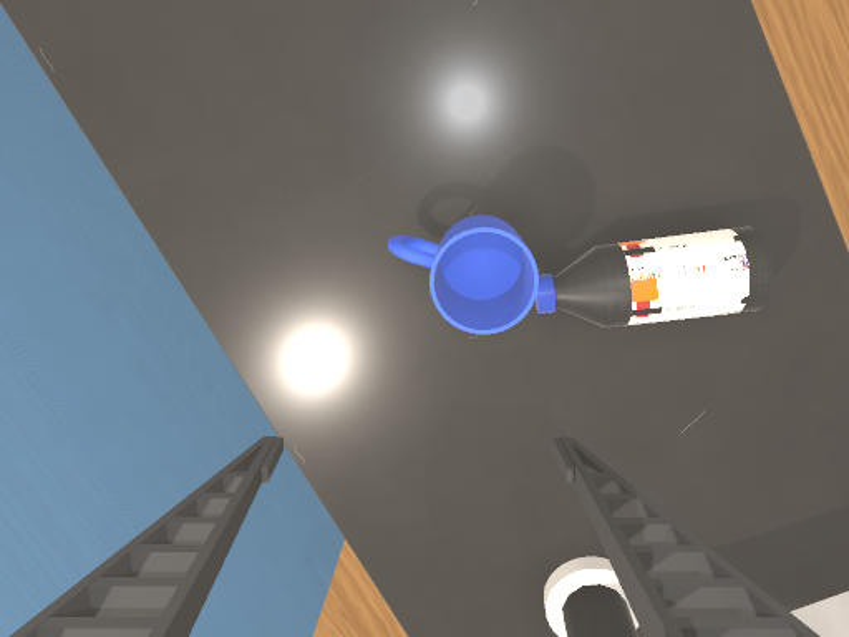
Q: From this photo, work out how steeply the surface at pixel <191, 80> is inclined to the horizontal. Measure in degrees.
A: 0 deg
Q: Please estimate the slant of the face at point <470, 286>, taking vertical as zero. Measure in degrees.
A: 89 deg
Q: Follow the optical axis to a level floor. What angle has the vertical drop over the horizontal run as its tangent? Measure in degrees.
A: 74 deg
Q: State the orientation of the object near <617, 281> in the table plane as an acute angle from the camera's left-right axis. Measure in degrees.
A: 8 deg
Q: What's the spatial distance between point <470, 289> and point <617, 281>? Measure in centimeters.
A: 12 centimetres
